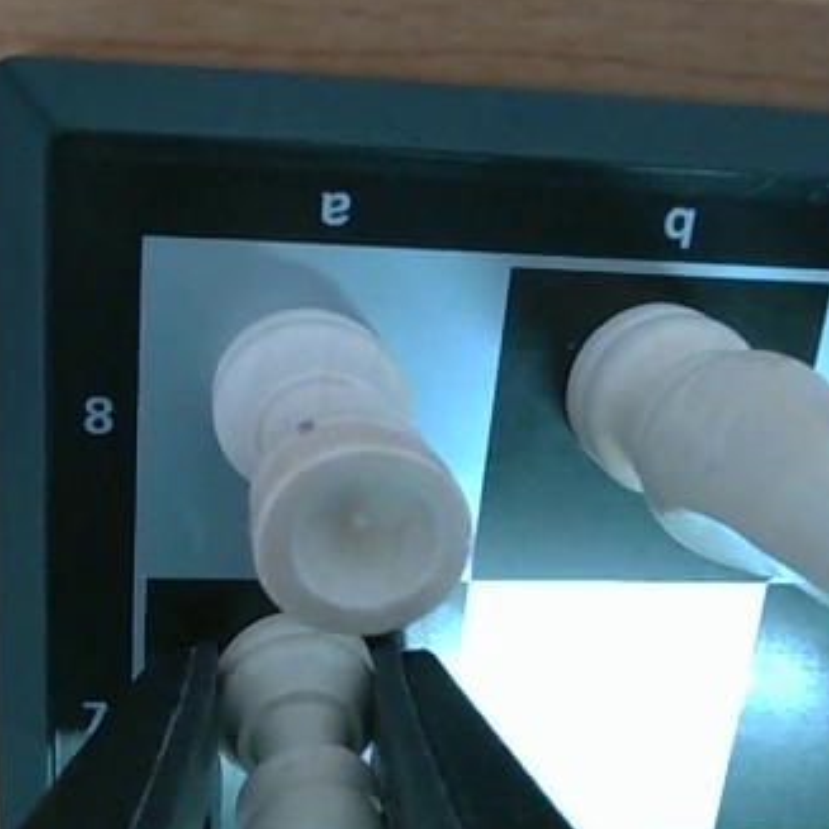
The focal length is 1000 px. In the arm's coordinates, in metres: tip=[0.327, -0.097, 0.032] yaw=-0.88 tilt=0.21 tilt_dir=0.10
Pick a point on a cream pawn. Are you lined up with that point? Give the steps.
Cream pawn: pixel (305, 769)
Spot straight below the gripper: (297, 712)
Gap right in the picture ≈ -0.001 m
Gap up in the picture ≈ 0.003 m
Picture right, in the arm's axes = (cos(yaw), sin(yaw)) = (cos(-0.88), sin(-0.88)) = (0.637, -0.771)
Picture up, in the arm's axes = (-sin(yaw), cos(yaw)) = (0.771, 0.637)
Move = gap right * picture right + gap up * picture up = -0.001 * (0.637, -0.771) + 0.003 * (0.771, 0.637) = (0.002, 0.003) m
Goal = tip + move = (0.327, -0.097) + (0.002, 0.003) = (0.329, -0.094) m
Distance to move = sqrt(0.002^2 + 0.003^2) = 0.004 m
Lined up (within 0.02 m)? 0.004 < 0.02, so yes
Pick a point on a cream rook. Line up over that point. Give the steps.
Cream rook: pixel (338, 465)
Spot straight below the gripper: (297, 712)
Gap right in the picture ≈ -0.001 m
Gap up in the picture ≈ 0.036 m
Picture right, in the arm's axes = (cos(yaw), sin(yaw)) = (cos(-0.88), sin(-0.88)) = (0.637, -0.771)
Picture up, in the arm's axes = (-sin(yaw), cos(yaw)) = (0.771, 0.637)
Move = gap right * picture right + gap up * picture up = -0.001 * (0.637, -0.771) + 0.036 * (0.771, 0.637) = (0.027, 0.024) m
Goal = tip + move = (0.327, -0.097) + (0.027, 0.024) = (0.354, -0.073) m
Distance to move = sqrt(0.027^2 + 0.024^2) = 0.036 m
Lined up before moving (within 0.02 m)? 0.036 >= 0.02, so no
